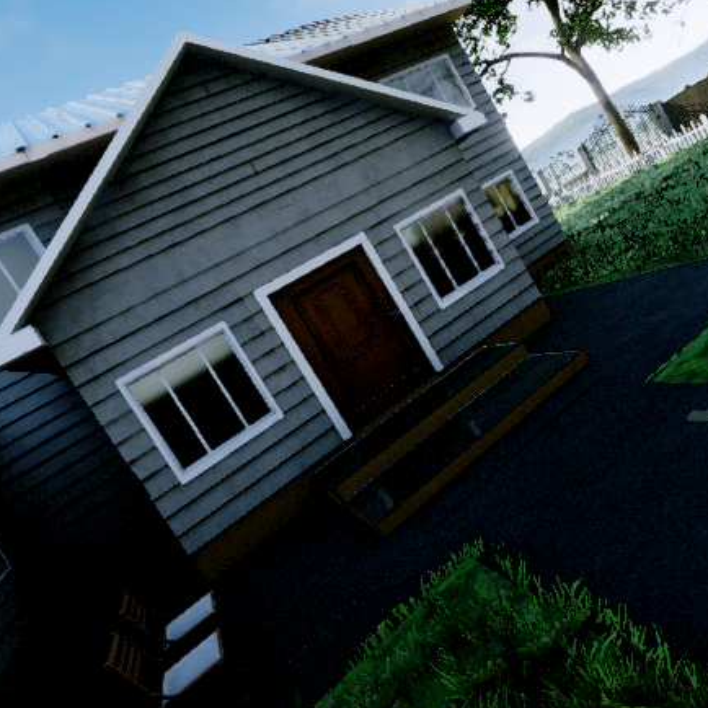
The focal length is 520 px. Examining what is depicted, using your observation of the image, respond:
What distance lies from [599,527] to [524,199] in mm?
9835

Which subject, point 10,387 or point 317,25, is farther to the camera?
point 317,25

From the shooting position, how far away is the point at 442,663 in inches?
126

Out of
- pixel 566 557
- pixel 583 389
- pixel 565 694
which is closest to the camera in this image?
pixel 565 694

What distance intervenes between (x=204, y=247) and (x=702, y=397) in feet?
18.1

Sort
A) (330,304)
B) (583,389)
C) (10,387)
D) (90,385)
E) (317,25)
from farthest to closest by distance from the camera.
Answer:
(317,25) → (10,387) → (330,304) → (90,385) → (583,389)

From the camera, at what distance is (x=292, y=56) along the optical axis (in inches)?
373

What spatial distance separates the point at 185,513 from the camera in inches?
250

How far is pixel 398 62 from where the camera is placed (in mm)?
10796

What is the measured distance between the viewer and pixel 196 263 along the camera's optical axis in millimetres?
6492

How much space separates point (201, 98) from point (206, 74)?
0.34m

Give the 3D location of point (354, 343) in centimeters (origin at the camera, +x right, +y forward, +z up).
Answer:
(4, 713, 17)

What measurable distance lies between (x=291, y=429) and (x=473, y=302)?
10.5ft

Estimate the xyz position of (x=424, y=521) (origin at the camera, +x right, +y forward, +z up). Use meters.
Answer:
(0.66, 4.78, -1.47)

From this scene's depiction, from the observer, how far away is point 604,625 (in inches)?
107

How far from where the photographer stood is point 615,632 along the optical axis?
260 centimetres

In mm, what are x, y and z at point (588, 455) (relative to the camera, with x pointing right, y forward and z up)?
(1903, 4136, -811)

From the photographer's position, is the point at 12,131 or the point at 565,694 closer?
the point at 565,694

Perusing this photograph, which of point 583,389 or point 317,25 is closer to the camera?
point 583,389

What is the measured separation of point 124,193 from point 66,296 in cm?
135

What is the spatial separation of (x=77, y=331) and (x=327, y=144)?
3.88m

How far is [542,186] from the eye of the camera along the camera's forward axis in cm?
2590

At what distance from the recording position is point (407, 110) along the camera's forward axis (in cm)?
745
